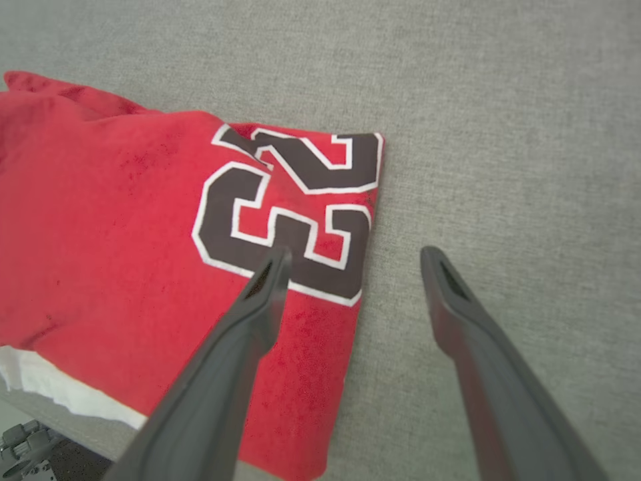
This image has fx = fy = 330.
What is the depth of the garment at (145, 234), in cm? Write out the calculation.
True size ≈ 13.0 cm
Opposite edges: (117, 399), (167, 113)
Size in pixels = √((167 − 117)² + (399 − 113)²) = 290 px
Distance from the camera = focal length × true size / size in pixels = 330 × 13.0 / 290 = 14.8 cm
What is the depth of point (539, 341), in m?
0.133
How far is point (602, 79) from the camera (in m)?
0.157
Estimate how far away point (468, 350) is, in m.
0.075
